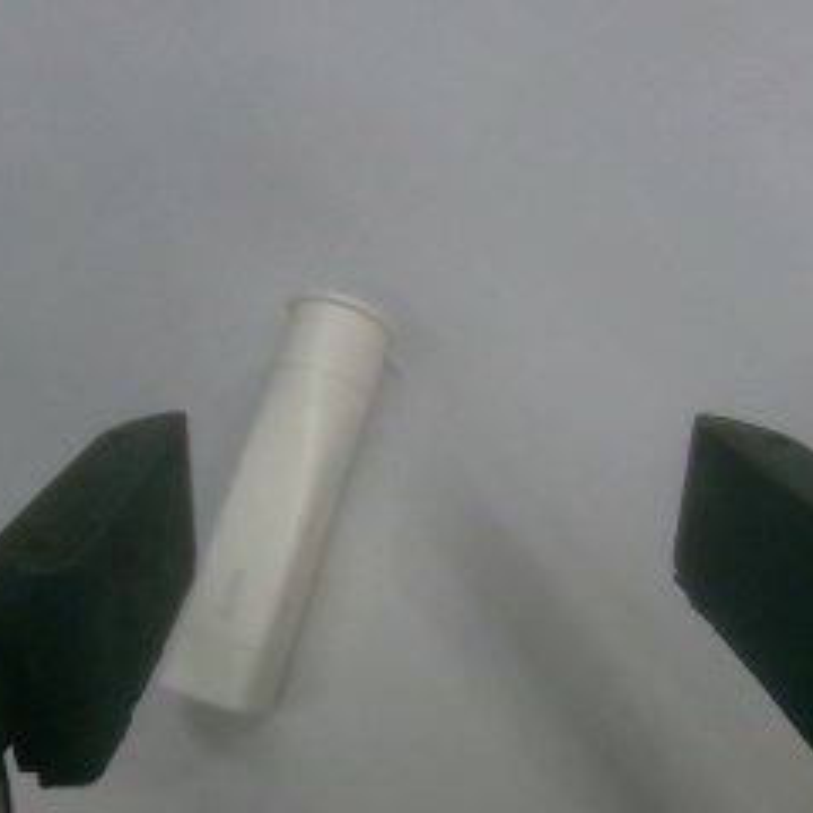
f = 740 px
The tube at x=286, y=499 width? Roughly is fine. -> 2 cm
